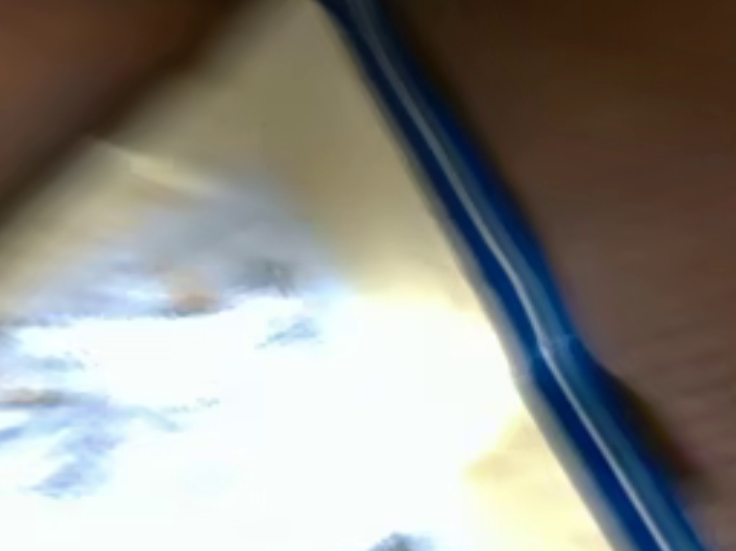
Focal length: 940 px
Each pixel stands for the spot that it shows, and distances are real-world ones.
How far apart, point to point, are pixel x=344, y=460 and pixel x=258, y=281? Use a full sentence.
Pixel x=344, y=460 and pixel x=258, y=281 are 4 cm apart.
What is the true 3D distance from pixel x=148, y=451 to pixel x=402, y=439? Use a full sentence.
The distance from pixel x=148, y=451 to pixel x=402, y=439 is 5 cm.
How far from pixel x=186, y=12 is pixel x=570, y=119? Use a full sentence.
The distance from pixel x=570, y=119 to pixel x=186, y=12 is 7 cm.
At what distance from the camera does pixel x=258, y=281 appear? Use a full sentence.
The camera is separated from pixel x=258, y=281 by 18 cm.
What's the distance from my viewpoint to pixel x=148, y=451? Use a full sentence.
From the lens, pixel x=148, y=451 is about 19 cm away.
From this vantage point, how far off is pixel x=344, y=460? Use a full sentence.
The range from the camera to pixel x=344, y=460 is 19 cm.
